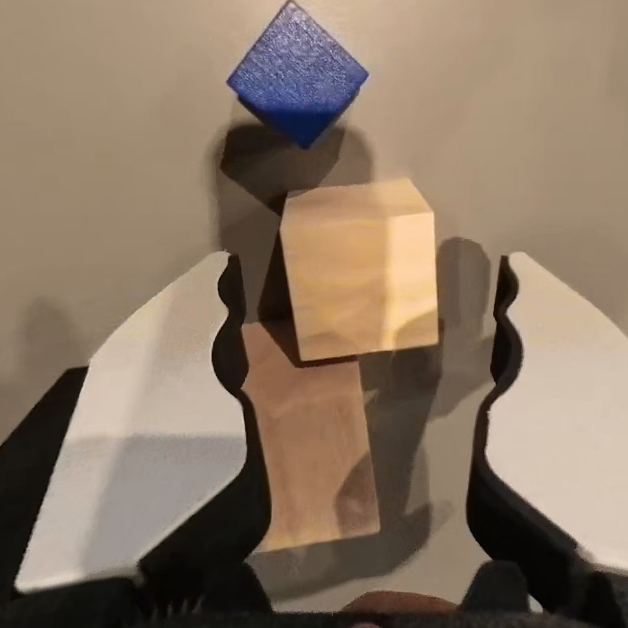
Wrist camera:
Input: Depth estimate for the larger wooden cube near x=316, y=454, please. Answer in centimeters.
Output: 14.5 cm
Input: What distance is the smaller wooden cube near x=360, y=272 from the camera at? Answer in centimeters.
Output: 13.3 cm
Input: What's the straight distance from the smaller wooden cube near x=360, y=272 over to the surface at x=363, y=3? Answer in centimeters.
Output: 7.6 cm
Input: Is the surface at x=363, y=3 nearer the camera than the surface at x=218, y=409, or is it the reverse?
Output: the surface at x=218, y=409
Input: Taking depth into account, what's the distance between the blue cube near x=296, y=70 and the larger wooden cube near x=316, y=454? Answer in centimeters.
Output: 9.9 cm
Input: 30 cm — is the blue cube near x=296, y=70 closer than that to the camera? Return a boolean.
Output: true
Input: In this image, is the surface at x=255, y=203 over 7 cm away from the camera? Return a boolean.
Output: true
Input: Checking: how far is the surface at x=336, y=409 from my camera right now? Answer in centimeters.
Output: 13.9 cm
